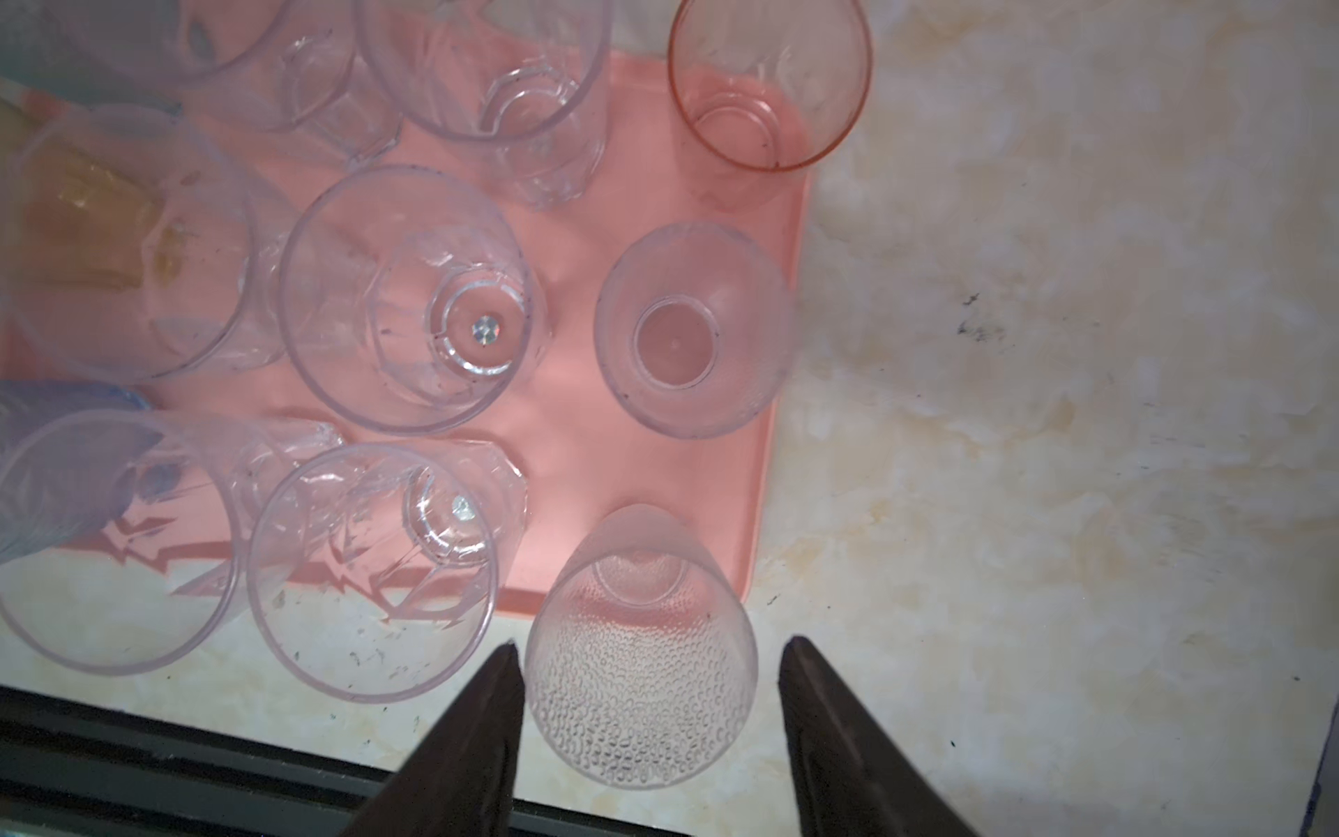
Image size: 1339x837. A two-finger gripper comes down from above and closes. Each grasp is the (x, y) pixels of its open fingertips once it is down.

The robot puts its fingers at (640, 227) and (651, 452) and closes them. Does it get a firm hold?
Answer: Yes

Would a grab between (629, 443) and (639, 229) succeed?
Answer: Yes

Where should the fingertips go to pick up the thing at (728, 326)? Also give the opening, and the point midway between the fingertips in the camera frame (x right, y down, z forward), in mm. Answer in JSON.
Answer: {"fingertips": [[607, 259], [735, 437]], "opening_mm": 89, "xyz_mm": [9, -19, 201]}

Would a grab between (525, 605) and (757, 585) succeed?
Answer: Yes

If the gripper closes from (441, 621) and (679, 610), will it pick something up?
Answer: No

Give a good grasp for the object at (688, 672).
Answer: [[515, 631], [771, 615]]

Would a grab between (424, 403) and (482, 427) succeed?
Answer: No

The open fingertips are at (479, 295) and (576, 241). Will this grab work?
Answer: Yes

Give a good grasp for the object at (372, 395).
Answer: [[324, 414], [437, 352]]

